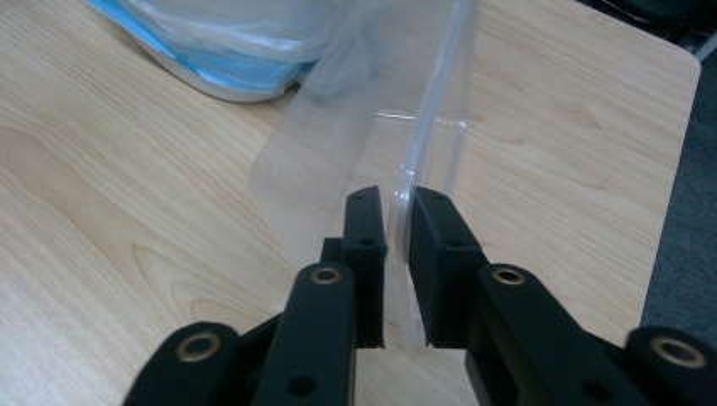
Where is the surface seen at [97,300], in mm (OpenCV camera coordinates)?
(-126, 47, 176)

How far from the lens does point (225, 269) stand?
192mm

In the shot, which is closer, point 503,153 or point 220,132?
point 220,132

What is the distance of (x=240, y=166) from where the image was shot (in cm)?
22.9

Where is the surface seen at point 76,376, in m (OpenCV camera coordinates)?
(-0.122, 0.075, 0.158)

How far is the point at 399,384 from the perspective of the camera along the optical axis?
173 millimetres

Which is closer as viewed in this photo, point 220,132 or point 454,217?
point 454,217

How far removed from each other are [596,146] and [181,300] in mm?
301

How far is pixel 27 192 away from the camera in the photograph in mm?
202

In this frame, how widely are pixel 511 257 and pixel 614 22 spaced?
1.099 ft

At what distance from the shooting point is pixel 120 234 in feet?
0.642

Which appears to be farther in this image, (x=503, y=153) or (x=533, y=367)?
(x=503, y=153)

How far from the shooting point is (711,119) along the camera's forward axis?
51.38 inches

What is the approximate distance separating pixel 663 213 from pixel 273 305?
26.5 cm

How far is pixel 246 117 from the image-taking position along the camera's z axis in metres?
0.252

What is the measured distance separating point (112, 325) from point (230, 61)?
6.05 inches

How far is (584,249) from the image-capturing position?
227 mm
